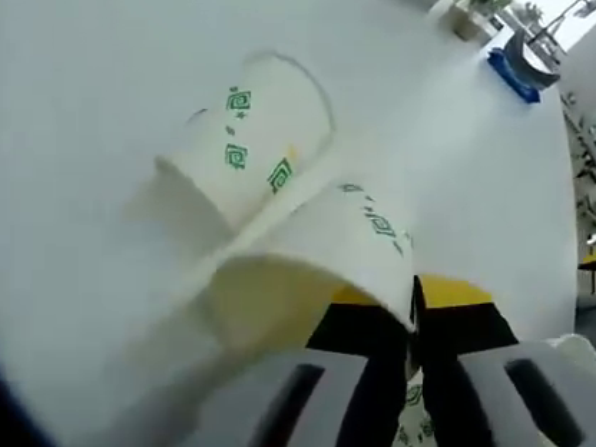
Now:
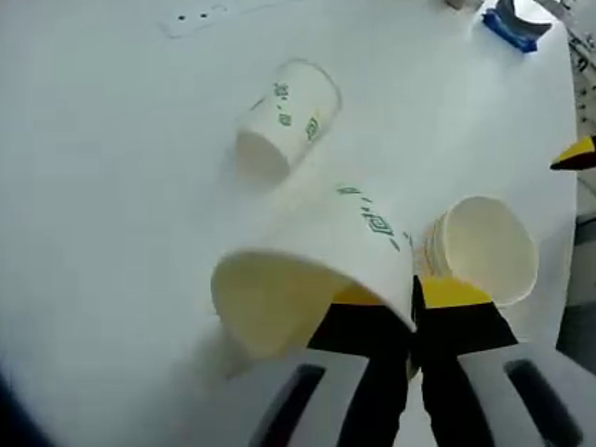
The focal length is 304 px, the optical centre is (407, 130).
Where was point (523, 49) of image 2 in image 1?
[526, 98]
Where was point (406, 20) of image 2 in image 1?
[412, 41]
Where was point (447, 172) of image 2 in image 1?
[452, 247]
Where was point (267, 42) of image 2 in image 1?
[241, 26]
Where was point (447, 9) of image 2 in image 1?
[454, 38]
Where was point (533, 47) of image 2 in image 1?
[536, 98]
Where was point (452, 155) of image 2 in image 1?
[457, 223]
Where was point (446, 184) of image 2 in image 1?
[449, 263]
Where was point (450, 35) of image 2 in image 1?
[453, 66]
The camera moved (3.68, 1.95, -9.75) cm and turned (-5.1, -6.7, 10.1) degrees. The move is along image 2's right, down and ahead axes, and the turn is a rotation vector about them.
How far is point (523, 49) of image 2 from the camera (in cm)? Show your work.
Same point in image 1: (526, 98)
Lens distortion: too large to triangulate
Estimated depth ≈ 77.3 cm
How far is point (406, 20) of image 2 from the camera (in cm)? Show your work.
Same point in image 1: (412, 41)
Lens distortion: small
With the camera's turn undone = (412, 41) rotated by (5.1, 6.7, -10.1) degrees = (430, 8)
Parallax in x = 430 − 406 = 24 px
Pixels from centre = 430 − 407 = 23 px
Depth = (focal length × move right − pixels from centre × move ahead) ÷ parallax = (304 × 3.68 − 23 × (-9.75)) ÷ 24 = (1118.72 − (-224.25)) ÷ 24 = 1342.97 ÷ 24 = 56.0 cm
